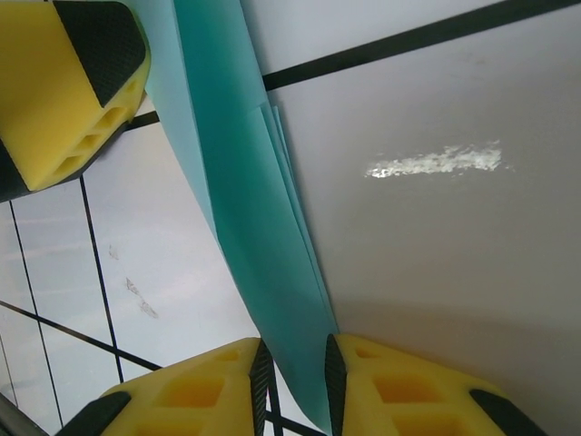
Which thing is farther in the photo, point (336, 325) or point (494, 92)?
point (336, 325)

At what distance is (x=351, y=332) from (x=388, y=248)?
0.083ft

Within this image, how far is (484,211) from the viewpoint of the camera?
0.07m

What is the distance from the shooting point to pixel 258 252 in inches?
3.74

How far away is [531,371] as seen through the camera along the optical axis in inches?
2.70

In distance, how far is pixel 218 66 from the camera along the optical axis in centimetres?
8.9

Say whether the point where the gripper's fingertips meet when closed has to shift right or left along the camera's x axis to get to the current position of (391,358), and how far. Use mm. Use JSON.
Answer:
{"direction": "right", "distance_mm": 20}

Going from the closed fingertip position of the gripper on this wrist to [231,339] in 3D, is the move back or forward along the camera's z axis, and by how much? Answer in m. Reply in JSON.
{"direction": "forward", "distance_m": 0.026}

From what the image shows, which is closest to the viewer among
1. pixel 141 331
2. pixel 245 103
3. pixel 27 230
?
pixel 245 103

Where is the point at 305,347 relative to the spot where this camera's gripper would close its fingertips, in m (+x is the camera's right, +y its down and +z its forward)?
(0.002, -0.001, 0.002)

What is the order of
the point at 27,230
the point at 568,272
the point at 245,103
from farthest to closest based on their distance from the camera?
the point at 27,230, the point at 245,103, the point at 568,272

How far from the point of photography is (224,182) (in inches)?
3.73

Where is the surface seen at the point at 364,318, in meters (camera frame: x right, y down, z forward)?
(0.018, 0.024, 0.088)

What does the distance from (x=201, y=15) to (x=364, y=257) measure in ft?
0.23

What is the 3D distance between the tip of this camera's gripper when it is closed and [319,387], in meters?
0.01

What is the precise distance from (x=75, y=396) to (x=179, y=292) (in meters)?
0.15

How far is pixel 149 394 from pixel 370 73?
0.08 metres

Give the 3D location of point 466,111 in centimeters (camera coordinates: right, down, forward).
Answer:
(3.3, -2.1, 6.7)

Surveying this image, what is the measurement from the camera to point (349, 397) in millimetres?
71

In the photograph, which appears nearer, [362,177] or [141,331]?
[362,177]

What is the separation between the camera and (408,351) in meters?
0.08

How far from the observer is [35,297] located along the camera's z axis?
22.7 centimetres

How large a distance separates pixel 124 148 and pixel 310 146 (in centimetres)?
8.3

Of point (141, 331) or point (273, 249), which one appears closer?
point (273, 249)

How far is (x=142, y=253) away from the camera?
0.14m

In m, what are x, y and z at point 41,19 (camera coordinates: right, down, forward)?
(-0.067, -0.055, 0.096)
